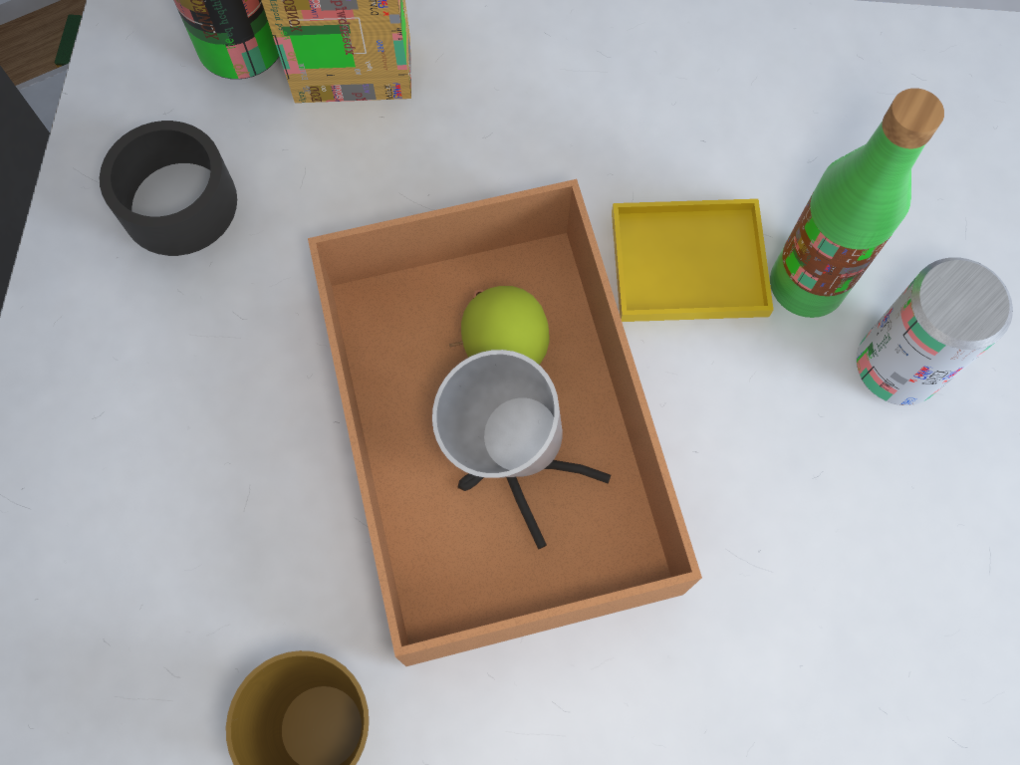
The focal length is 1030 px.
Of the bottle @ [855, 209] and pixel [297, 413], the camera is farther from pixel [297, 413].
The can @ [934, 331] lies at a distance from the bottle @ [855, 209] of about 9.4 centimetres.
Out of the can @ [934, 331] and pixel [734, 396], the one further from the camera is pixel [734, 396].
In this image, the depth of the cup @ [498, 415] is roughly 75.5 centimetres.
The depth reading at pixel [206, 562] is 73.7 centimetres.
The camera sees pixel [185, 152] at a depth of 83.2 centimetres.
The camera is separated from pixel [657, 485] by 70.4 centimetres.
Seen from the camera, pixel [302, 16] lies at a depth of 76.7 centimetres.
